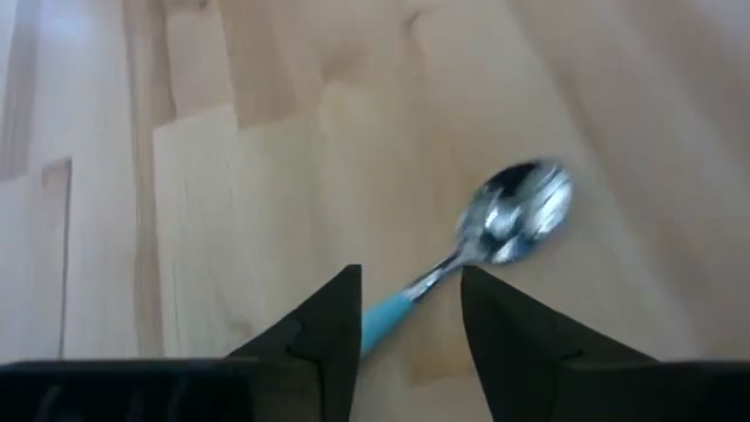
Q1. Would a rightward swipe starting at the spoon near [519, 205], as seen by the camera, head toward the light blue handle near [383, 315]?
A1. No

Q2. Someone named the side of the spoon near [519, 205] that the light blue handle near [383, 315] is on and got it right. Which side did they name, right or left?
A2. Left

